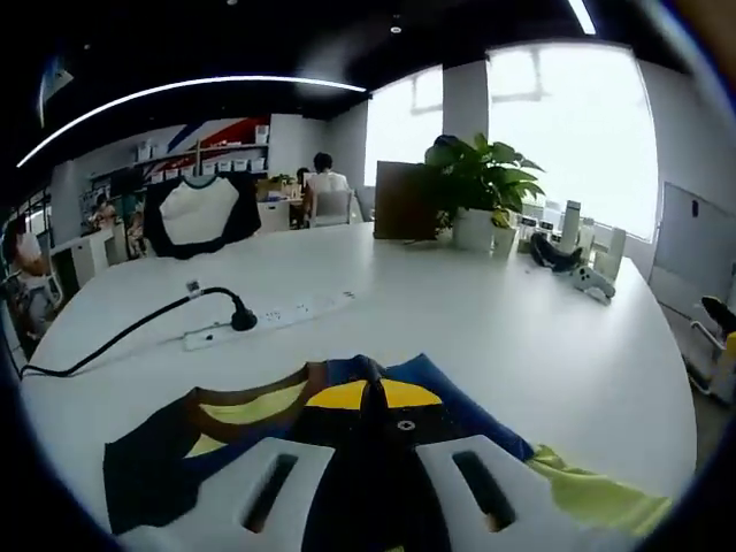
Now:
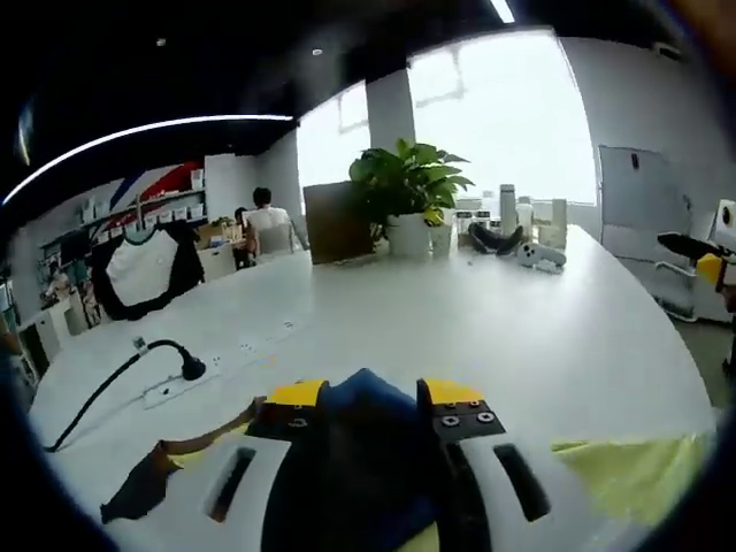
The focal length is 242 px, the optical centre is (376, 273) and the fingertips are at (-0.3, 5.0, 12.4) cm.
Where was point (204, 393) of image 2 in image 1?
[251, 346]
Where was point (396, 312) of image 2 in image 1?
[455, 304]
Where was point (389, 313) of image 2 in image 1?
[448, 304]
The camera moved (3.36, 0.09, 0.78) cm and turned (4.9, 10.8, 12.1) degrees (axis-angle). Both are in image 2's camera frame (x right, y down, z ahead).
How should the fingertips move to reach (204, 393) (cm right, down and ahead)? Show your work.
In image 1: (251, 346)
Lens distortion: too large to triangulate
Depth by eye ≈ 19.9 cm
Right of the camera ≈ -19.8 cm
Down from the camera ≈ 13.9 cm
From the fingertips = (right, down, depth) - fingertips = (-19.8, 13.9, 19.9) - (-0.3, 5.0, 12.4) = (-19.5, 8.9, 7.5) cm
Between the fingers? no
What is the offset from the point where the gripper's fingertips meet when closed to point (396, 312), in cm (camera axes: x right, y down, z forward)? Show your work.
In image 1: (455, 304)
Lens distortion: too large to triangulate
Depth by eye ≈ 37.3 cm
Right of the camera = (x - centre x) * depth / focal length = (396 - 376) * 37.3 / 242 = 3.1 cm
Down from the camera = (y - centre y) * depth / focal length = (312 - 273) * 37.3 / 242 = 6.0 cm
From the fingertips = (right, down, depth) - fingertips = (3.1, 6.0, 37.3) - (-0.3, 5.0, 12.4) = (3.4, 1.0, 24.9) cm
Between the fingers? no
